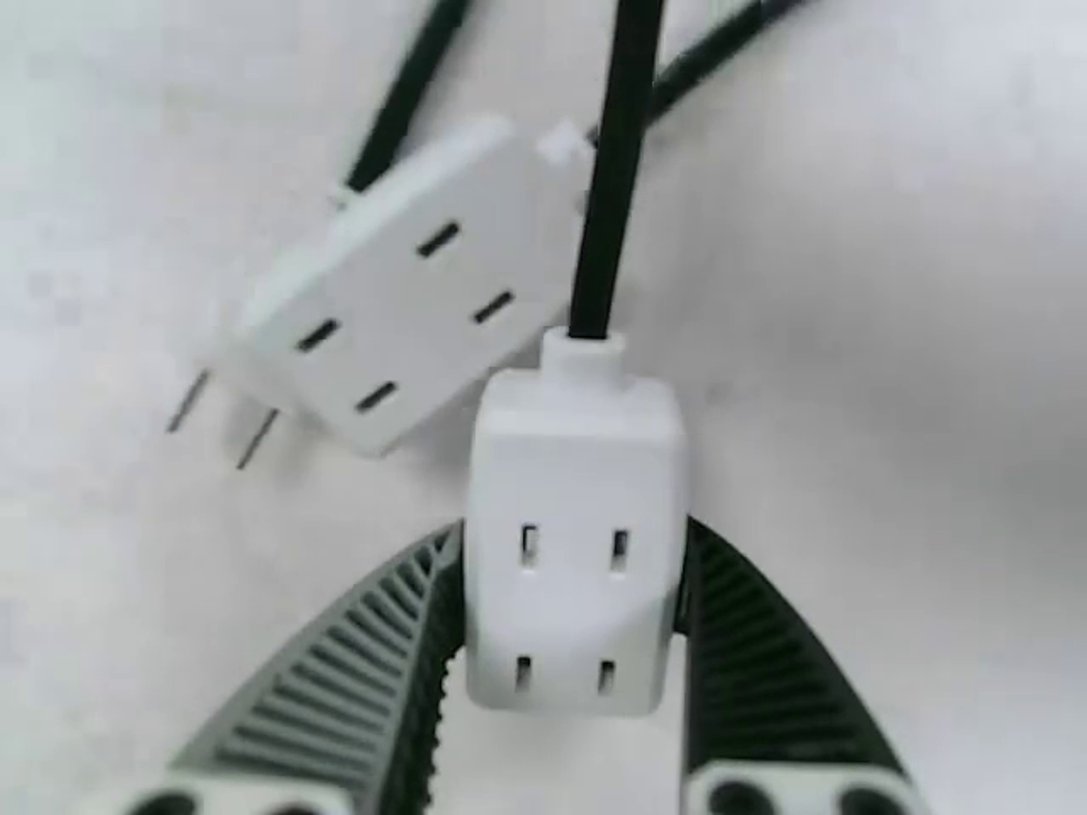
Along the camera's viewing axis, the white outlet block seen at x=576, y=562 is 0.11 m out.
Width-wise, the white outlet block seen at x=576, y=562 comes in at 0.03 m.
